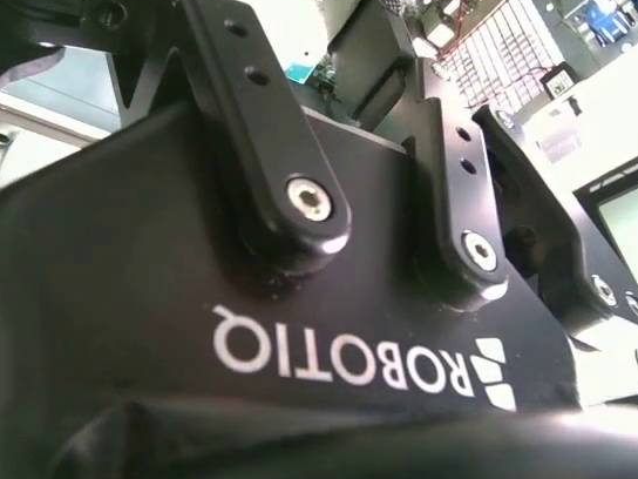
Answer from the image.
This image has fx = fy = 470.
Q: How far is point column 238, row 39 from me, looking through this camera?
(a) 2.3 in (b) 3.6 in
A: b
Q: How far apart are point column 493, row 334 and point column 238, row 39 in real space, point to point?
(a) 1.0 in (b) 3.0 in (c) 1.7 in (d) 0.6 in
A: b
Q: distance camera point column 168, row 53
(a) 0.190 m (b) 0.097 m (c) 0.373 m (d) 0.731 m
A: b
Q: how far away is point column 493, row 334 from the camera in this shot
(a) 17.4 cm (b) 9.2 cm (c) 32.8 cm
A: b
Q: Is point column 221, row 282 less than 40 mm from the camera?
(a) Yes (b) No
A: b
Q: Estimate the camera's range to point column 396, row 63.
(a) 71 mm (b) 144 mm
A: b
